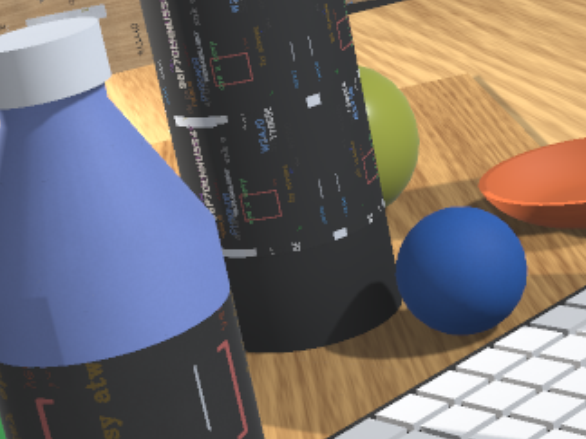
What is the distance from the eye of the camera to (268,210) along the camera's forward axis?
0.591 m

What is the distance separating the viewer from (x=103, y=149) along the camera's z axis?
355 mm

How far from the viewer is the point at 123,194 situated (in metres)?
0.353

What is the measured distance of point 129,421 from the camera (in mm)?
356

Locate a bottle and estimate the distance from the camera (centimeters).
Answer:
[125,387], 35.3 centimeters

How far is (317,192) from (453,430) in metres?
0.139

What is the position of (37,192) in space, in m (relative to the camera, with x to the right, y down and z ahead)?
(-0.057, -0.006, 0.351)

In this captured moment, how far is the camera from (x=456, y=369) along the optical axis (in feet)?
1.721

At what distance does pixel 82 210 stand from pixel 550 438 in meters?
0.178

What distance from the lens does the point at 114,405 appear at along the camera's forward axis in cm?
35.4

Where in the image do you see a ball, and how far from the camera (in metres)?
(462, 270), 0.565 metres

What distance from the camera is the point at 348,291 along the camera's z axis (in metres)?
0.606

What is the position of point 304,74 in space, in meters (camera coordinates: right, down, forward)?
(0.004, -0.053, 0.580)

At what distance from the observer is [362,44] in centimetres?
114.1
